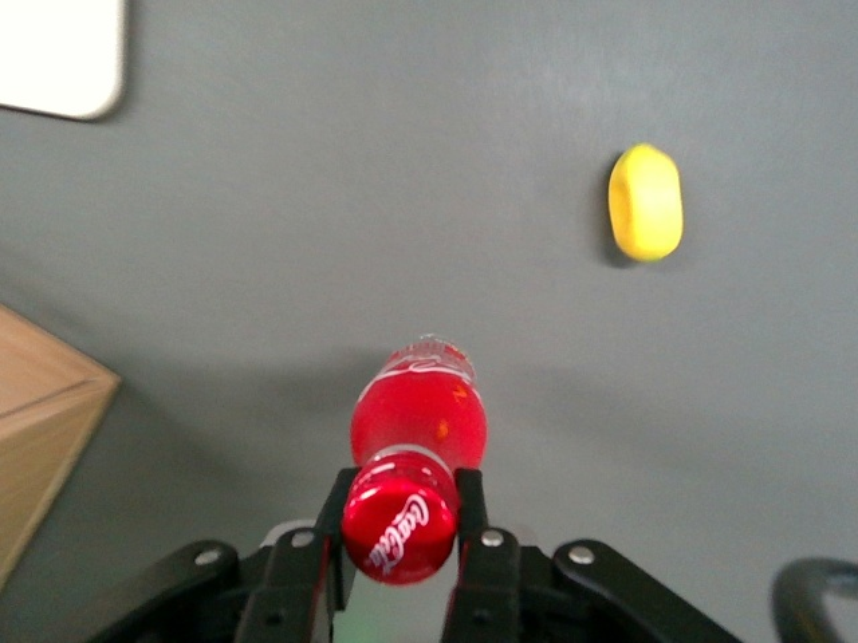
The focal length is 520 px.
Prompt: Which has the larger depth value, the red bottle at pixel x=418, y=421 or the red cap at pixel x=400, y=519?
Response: the red bottle

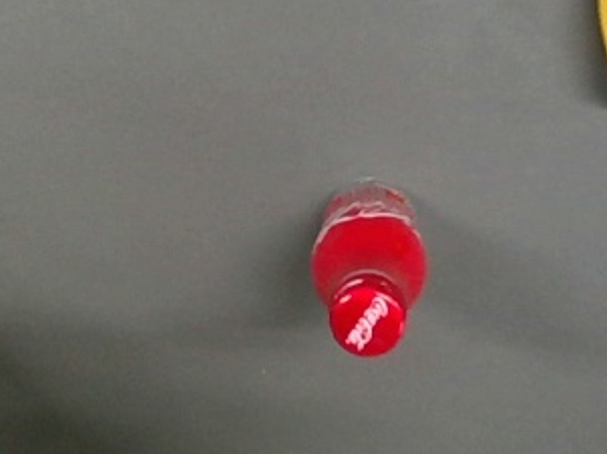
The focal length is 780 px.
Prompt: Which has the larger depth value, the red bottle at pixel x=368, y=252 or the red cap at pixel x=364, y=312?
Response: the red bottle

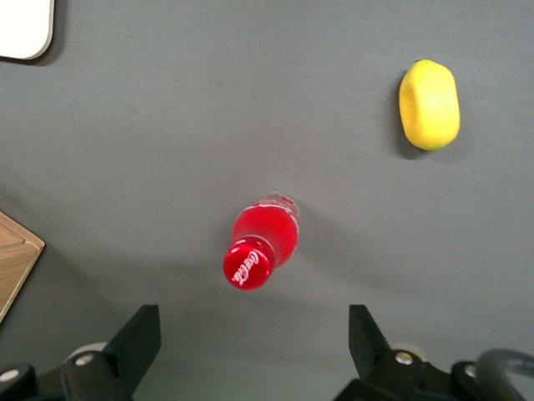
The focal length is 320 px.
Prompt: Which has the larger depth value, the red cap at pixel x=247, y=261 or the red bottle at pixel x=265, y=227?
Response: the red bottle

